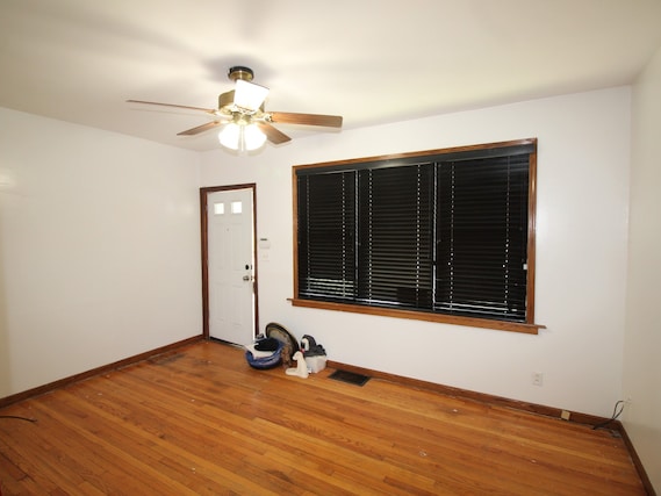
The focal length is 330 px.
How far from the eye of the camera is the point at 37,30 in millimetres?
1749

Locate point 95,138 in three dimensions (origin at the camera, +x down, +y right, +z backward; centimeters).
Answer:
(-116, -249, -344)

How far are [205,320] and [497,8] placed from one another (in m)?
4.57

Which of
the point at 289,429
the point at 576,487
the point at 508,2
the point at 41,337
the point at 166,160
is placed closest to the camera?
the point at 508,2

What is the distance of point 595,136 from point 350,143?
209 centimetres

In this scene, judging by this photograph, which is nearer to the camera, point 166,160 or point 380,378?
point 380,378

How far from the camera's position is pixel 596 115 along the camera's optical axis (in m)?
2.55

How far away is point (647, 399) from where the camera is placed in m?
2.07

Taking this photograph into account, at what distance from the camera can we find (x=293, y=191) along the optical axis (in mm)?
3857

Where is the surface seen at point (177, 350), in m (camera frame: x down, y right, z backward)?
(1.34, -2.01, -4.26)

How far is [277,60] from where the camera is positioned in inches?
82.1

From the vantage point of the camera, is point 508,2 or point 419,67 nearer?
point 508,2

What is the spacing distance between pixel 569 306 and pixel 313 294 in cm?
244

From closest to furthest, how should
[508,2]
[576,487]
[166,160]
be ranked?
[508,2], [576,487], [166,160]

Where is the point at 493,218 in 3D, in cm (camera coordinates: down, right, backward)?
(-25, 143, -291)

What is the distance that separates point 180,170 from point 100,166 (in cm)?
98

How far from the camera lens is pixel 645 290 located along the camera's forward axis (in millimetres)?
2163

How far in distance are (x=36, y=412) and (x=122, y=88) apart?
2.79 meters

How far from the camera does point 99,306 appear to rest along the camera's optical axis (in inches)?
138

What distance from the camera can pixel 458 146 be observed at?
3.01m

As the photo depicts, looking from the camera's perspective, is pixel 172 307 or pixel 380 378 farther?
pixel 172 307

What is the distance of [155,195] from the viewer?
4038 mm

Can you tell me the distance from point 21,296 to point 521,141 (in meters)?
4.60
